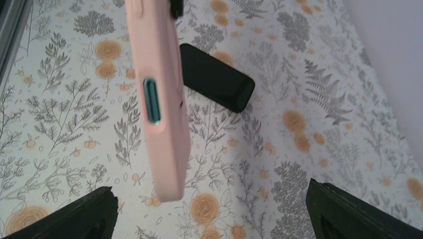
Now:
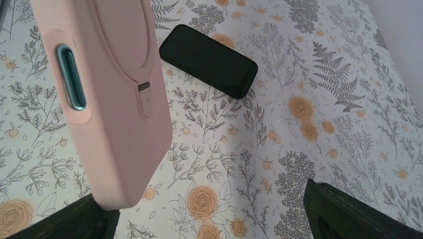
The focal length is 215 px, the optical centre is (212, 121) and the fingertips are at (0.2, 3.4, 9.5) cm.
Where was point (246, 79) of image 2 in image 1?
[244, 94]
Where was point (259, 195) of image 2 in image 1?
[257, 202]
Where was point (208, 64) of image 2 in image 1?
[210, 81]
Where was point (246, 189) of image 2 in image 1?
[244, 196]
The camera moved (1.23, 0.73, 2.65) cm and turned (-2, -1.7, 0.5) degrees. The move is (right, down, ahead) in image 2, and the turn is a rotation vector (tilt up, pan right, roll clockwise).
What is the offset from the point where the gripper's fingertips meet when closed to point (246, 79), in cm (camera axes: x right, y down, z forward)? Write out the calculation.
In image 1: (244, 94)
Lens distortion: small
Without the rotation = (244, 94) rotated by (2, 1.7, -0.5) degrees = (250, 86)
Disparity in y = 86 - 79 = 7 px, too small to triangulate
Depth by eye ≈ 33.7 cm
Right of the camera = (x - centre x) · depth / focal length = (246 - 212) · 33.7 / 215 = 5.3 cm
Down from the camera = (y - centre y) · depth / focal length = (79 - 121) · 33.7 / 215 = -6.6 cm
Offset = (right, down, depth) - fingertips = (5.3, -6.6, 33.7) - (0.2, 3.4, 9.5) = (5.1, -10.0, 24.2) cm
Between the fingers? no
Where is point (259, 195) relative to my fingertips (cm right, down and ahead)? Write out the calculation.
In image 1: (257, 202)
Lens distortion: small
Without the rotation = (257, 202) rotated by (2, 1.7, -0.5) degrees = (264, 194)
Disparity in x = 264 - 259 = 5 px, too small to triangulate
Depth by eye ≈ 28.8 cm
Right of the camera = (x - centre x) · depth / focal length = (259 - 212) · 28.8 / 215 = 6.3 cm
Down from the camera = (y - centre y) · depth / focal length = (195 - 121) · 28.8 / 215 = 9.9 cm
Offset = (right, down, depth) - fingertips = (6.3, 9.9, 28.8) - (0.2, 3.4, 9.5) = (6.1, 6.5, 19.3) cm
Between the fingers? no
